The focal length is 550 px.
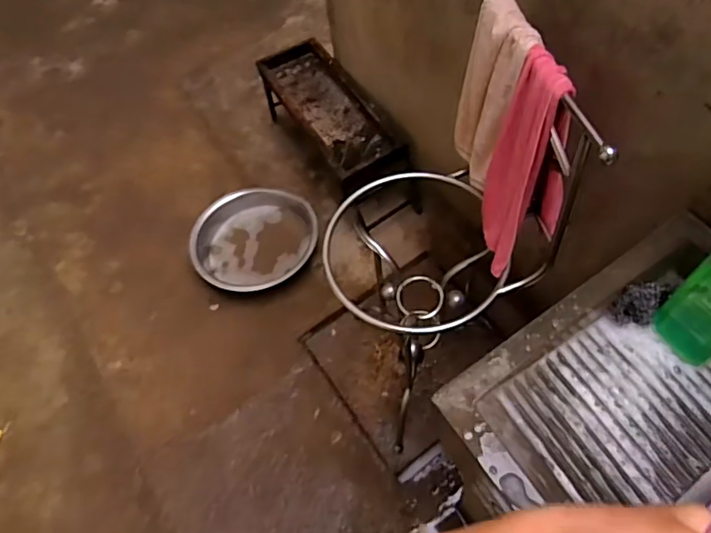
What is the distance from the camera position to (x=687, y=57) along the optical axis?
2.152 feet

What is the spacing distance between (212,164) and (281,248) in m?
0.498

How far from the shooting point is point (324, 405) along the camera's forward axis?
160.5 centimetres

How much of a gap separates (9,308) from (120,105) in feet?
3.244

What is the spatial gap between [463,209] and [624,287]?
0.928 metres

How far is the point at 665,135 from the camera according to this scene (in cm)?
75.7

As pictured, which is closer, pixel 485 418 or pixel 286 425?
pixel 485 418

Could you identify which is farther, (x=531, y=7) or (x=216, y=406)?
(x=216, y=406)

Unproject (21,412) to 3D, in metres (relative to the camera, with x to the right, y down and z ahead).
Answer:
(-0.912, 0.399, 1.696)

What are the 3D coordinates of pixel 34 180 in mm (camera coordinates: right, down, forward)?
(-1172, -327, 2199)

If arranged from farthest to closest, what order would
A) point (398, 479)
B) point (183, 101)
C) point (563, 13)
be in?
point (183, 101) → point (398, 479) → point (563, 13)

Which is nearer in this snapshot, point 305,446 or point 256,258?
point 305,446

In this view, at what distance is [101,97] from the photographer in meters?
2.465

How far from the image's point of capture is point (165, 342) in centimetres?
178.3

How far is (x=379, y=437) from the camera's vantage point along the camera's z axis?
5.098ft

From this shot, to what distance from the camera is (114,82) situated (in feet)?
8.203

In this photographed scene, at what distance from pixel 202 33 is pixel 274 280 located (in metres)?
1.480

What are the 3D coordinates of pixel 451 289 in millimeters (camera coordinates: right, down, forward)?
(235, 54, 1319)

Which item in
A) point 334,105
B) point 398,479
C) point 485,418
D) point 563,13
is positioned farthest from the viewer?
point 334,105

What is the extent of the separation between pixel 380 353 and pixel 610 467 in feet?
3.410

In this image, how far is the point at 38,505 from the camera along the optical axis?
1552 millimetres

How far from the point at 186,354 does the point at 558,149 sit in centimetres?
134.9

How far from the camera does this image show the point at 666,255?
0.764 m
